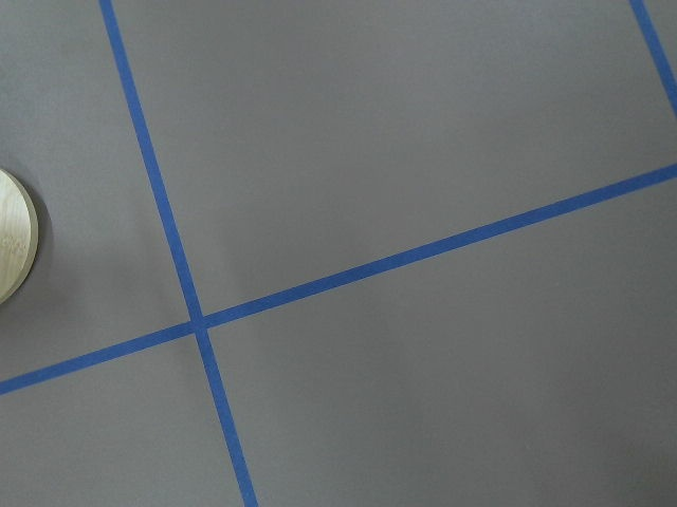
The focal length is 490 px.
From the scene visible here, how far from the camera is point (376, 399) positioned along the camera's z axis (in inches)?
14.55

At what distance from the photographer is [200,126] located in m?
0.392

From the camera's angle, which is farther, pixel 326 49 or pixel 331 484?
pixel 326 49

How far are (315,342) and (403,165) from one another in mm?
152

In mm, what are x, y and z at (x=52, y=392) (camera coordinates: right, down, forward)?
(-224, 106, 383)

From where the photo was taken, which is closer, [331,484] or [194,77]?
[331,484]

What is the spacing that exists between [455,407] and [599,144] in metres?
0.227

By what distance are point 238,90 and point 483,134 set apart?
196 mm

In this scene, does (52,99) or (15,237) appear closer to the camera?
(15,237)

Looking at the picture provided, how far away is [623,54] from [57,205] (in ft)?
1.508

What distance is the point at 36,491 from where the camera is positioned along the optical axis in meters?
0.379

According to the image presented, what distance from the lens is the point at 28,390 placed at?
1.261ft

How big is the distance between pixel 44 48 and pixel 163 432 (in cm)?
32.8

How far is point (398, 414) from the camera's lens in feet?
1.207

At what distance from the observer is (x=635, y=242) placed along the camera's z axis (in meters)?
0.367

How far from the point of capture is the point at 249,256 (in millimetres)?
383

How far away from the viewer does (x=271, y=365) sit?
37.6 cm

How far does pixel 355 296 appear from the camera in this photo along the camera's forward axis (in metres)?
0.376

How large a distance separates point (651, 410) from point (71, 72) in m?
0.521

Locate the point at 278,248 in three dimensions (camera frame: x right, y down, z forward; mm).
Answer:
(-47, -6, 382)

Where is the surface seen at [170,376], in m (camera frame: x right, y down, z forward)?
(-0.130, 0.093, 0.379)
